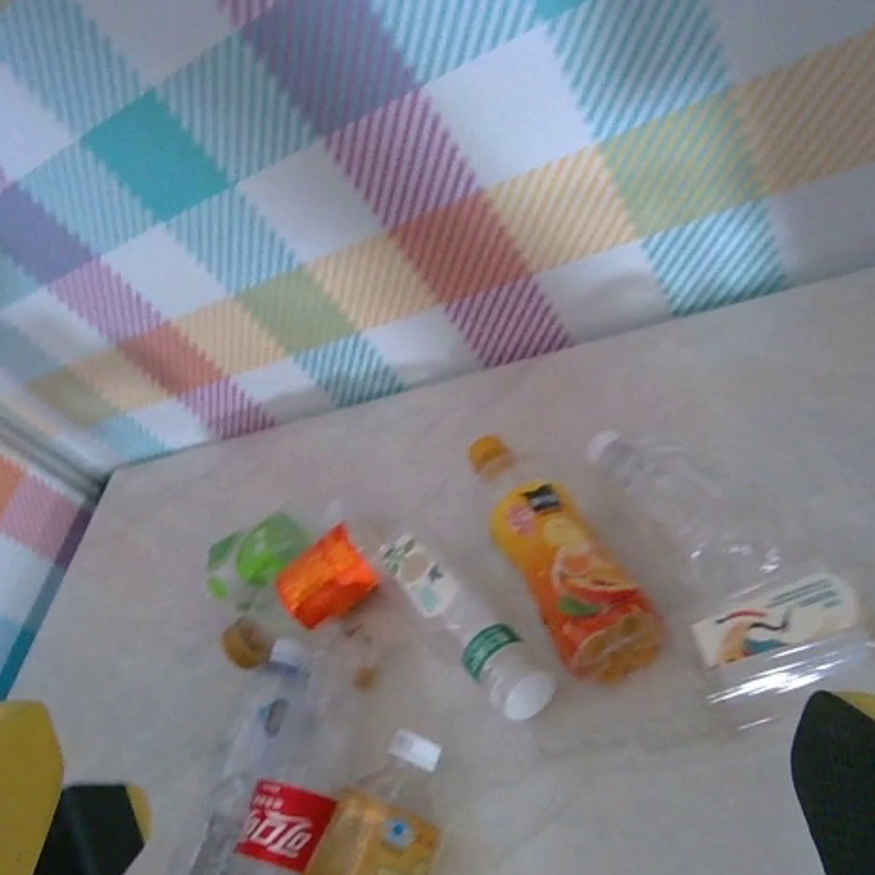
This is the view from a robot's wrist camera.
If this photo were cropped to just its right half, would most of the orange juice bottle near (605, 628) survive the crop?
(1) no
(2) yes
(2)
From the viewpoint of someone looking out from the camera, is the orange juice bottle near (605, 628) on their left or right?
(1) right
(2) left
(1)
